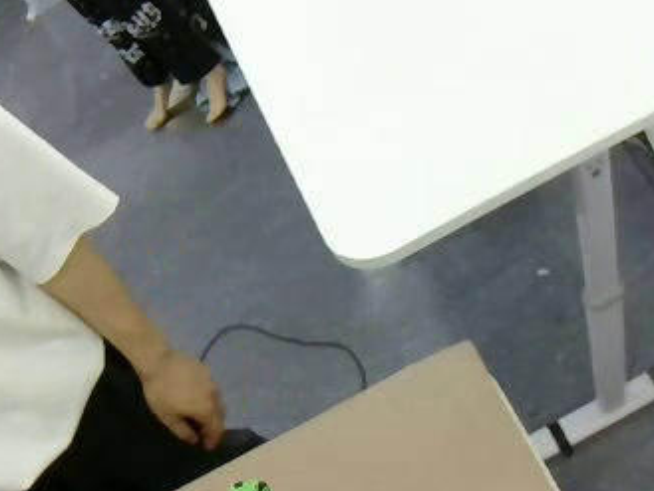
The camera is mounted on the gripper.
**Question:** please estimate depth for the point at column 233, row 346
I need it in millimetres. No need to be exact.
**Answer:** about 1653 millimetres

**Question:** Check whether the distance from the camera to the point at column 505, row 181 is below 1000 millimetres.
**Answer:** yes

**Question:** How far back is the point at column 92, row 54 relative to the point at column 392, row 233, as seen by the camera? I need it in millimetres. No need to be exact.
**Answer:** about 2285 millimetres

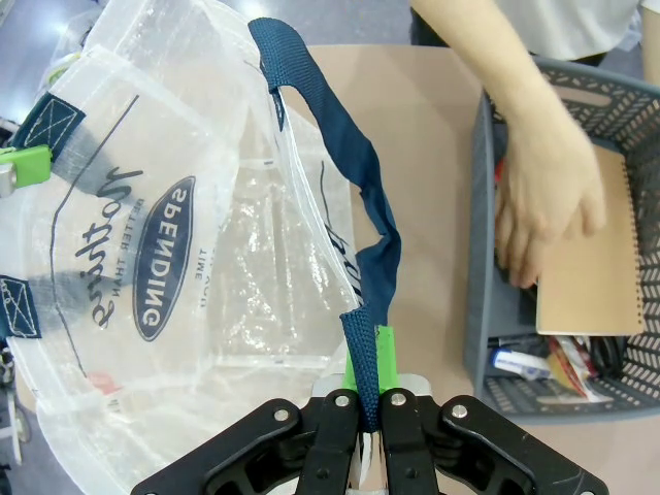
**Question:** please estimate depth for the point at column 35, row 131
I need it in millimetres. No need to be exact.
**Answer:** about 162 millimetres

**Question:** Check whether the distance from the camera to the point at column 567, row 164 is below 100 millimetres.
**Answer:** no

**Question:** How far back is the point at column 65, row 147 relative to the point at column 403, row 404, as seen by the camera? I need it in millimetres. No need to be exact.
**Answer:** about 90 millimetres

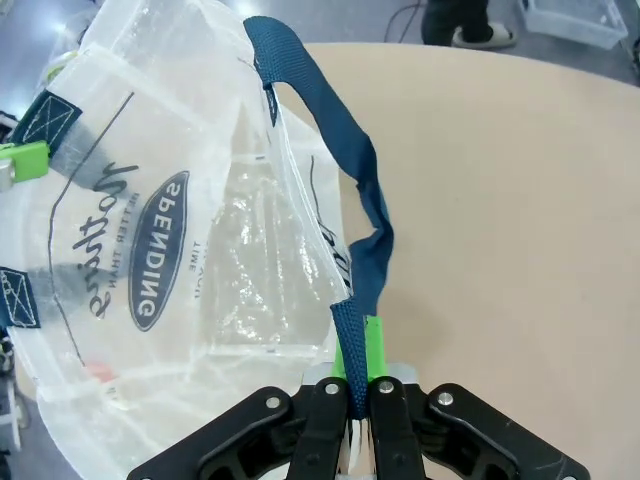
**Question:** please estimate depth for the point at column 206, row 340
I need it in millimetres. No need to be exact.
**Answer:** about 361 millimetres

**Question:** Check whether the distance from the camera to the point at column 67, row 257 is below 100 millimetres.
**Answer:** no

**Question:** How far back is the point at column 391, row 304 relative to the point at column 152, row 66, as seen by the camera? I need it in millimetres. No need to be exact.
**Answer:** about 178 millimetres

